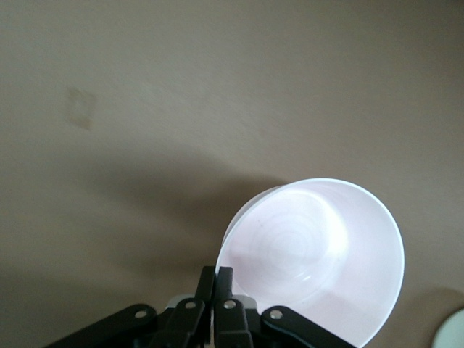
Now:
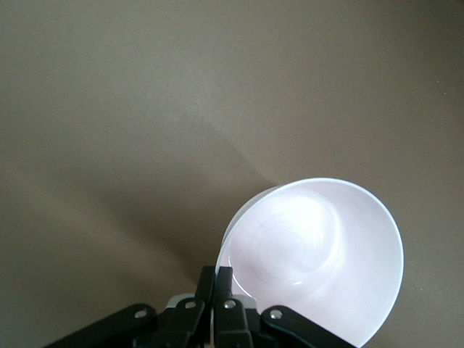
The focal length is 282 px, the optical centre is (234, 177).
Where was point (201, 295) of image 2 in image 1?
on the gripper
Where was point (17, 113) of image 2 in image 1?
hidden
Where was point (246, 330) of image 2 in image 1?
on the gripper
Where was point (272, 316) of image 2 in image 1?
on the gripper
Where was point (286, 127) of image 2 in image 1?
[452, 238]
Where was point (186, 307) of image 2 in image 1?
on the gripper
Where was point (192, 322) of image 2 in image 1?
on the gripper
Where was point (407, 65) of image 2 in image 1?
out of view
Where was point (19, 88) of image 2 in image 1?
hidden
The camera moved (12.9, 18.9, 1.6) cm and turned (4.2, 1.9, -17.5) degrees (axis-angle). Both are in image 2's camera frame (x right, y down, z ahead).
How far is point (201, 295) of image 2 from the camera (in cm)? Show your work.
Same point in image 1: it moves with the camera, so can't triangulate
Depth by eye ≈ 12.8 cm
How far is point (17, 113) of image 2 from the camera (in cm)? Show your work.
Same point in image 1: hidden, so can't triangulate
Depth by eye ≈ 23.1 cm
